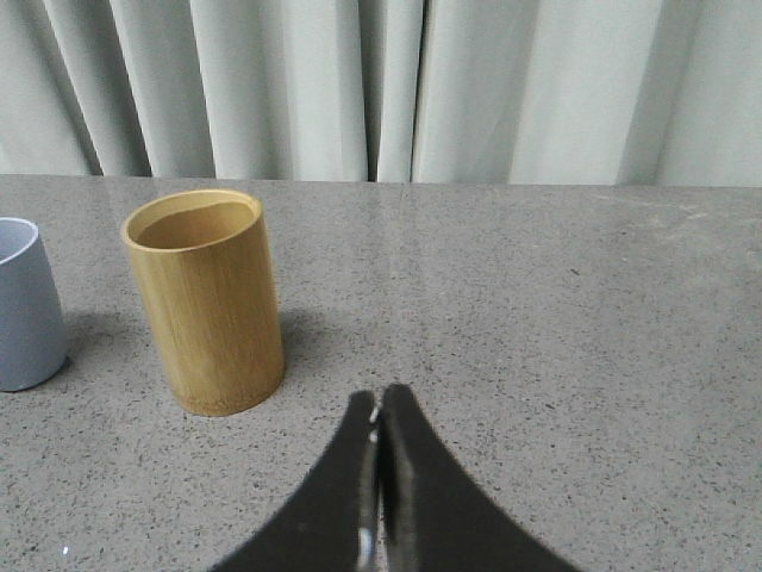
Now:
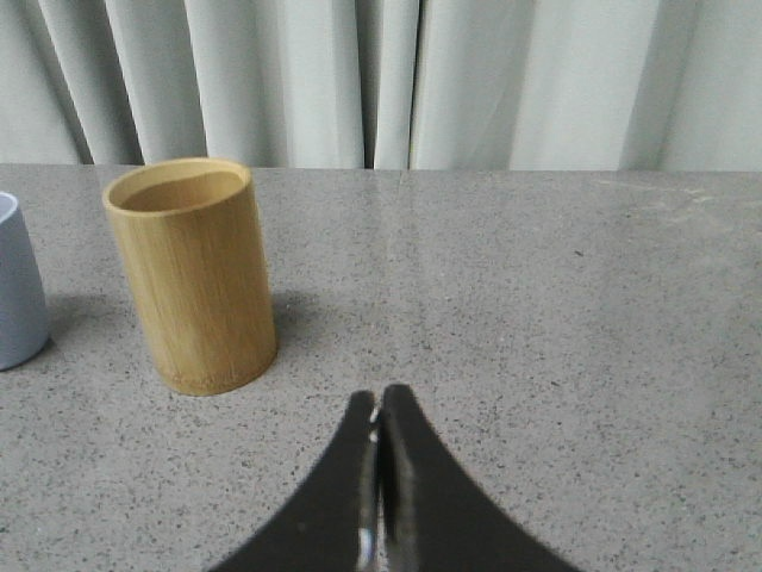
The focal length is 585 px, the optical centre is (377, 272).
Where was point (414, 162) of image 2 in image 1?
[416, 175]
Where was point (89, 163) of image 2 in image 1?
[99, 174]
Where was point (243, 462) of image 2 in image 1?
[255, 484]
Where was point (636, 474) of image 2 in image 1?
[624, 497]
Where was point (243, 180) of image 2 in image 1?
[254, 212]
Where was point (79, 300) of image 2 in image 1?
[94, 318]
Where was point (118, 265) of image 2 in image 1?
[130, 281]
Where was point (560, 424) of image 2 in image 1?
[553, 447]
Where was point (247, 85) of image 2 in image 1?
[252, 98]
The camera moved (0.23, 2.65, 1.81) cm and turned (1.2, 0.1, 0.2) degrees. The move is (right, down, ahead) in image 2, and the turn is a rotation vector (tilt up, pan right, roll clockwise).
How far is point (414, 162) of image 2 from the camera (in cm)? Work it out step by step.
In image 1: (416, 175)
Lens distortion: small
With the camera's turn undone = (416, 175) rotated by (-1.2, -0.1, -0.2) degrees = (415, 187)
Disparity in y = 187 − 162 = 25 px
Pixels from centre = 187 − 272 = -85 px
Depth = (focal length × move down − pixels from centre × move ahead) / disparity = (585 × 2.65 − (-85) × 1.81) / 25 = (1550.25 − (-153.85)) / 25 = 1704.1 / 25 = 68.2 cm
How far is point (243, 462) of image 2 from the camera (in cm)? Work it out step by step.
In image 1: (255, 484)
Lens distortion: small
With the camera's turn undone = (255, 484) rotated by (-1.2, -0.1, -0.2) degrees = (254, 498)
Disparity in y = 498 − 462 = 36 px
Pixels from centre = 498 − 272 = 226 px
Depth = (focal length × move down − pixels from centre × move ahead) / disparity = (585 × 2.65 − 226 × 1.81) / 36 = (1550.25 − 409.06) / 36 = 1141.19 / 36 = 31.7 cm
